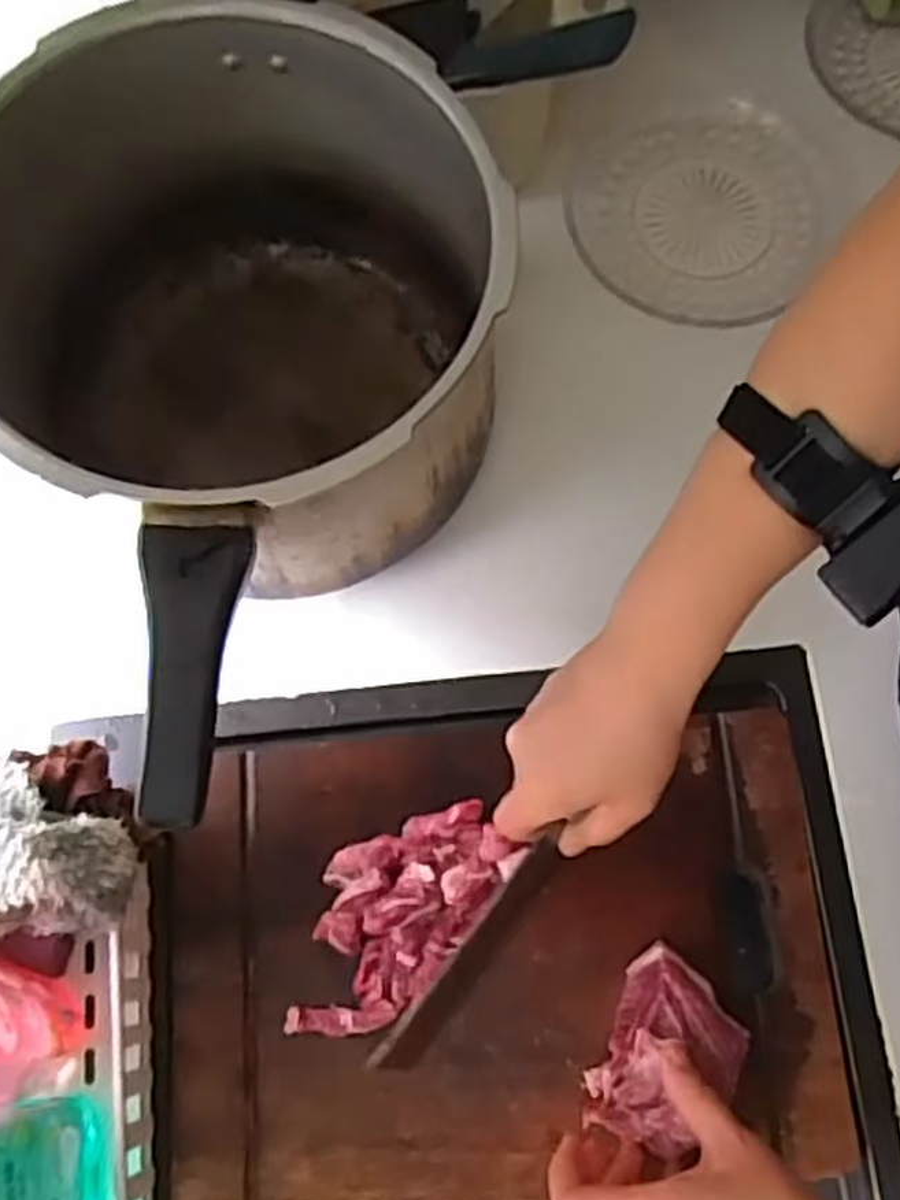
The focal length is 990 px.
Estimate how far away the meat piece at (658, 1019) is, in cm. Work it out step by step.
Opposite edges: (703, 976), (634, 1144)
Real size ≈ 9.7 cm
Size in pixels = √((703 − 634)² + (1144 − 976)²) = 182 px
Distance = focal length × real size / size in pixels = 990 × 9.7 / 182 = 52.8 cm
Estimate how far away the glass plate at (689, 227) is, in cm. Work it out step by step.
Opposite edges: (565, 211), (846, 211)
Real size ≈ 20.0 cm
Size in pixels = 846 − 565 = 281 px
Distance = focal length × real size / size in pixels = 990 × 20.0 / 281 = 70.5 cm
